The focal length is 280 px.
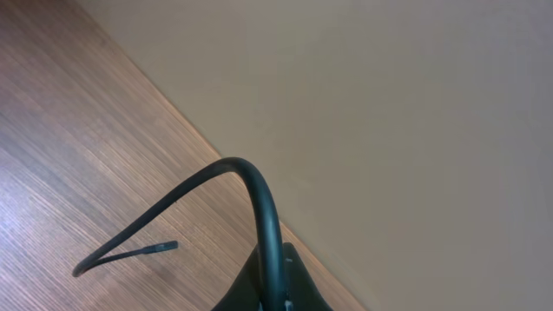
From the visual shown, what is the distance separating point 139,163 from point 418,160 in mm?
436

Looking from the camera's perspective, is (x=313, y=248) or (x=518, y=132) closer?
(x=518, y=132)

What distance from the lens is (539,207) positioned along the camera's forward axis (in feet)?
1.286

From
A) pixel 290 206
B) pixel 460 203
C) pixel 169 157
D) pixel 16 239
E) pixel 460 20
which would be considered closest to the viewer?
pixel 16 239

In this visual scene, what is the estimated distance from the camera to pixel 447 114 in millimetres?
384

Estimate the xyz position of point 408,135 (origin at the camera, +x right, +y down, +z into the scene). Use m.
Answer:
(0.196, -0.030, 0.416)

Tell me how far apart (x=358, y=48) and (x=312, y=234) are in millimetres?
365

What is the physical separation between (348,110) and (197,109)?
28.8 centimetres

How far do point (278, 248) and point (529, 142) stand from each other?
0.439m

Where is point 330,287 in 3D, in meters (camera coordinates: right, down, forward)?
(0.111, 0.270, 0.575)

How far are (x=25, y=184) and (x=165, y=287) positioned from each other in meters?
0.214

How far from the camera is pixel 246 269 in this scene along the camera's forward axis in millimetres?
72

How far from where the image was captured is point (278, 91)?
0.466 meters

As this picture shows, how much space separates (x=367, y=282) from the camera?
1.900ft

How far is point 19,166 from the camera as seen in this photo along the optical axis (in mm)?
344

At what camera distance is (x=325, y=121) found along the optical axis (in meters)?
0.458

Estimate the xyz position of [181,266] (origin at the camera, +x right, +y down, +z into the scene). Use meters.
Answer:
(-0.138, 0.160, 0.405)

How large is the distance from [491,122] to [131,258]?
51.0 centimetres

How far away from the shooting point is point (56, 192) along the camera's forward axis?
1.163 feet

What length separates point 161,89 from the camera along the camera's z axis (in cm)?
56.0

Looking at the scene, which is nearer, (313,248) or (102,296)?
(102,296)

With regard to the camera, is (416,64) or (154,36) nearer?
(416,64)

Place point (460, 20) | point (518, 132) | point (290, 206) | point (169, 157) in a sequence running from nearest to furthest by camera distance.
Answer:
point (460, 20)
point (518, 132)
point (169, 157)
point (290, 206)
